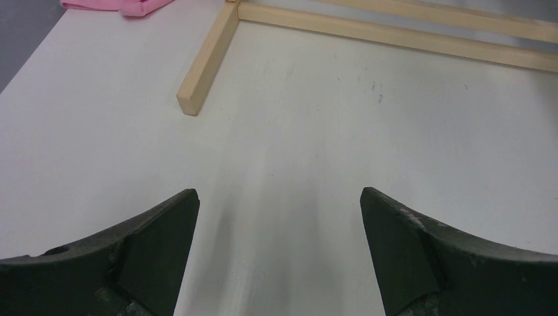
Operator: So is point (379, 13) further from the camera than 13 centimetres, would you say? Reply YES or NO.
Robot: YES
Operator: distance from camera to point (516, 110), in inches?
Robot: 10.3 inches.
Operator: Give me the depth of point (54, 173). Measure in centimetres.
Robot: It's roughly 21.2 centimetres from the lens.
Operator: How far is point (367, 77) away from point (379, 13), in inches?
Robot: Around 4.1 inches, point to point.
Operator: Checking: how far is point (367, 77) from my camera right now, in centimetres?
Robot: Somewhere near 27.2 centimetres.
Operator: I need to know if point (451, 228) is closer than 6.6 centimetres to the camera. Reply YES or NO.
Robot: NO
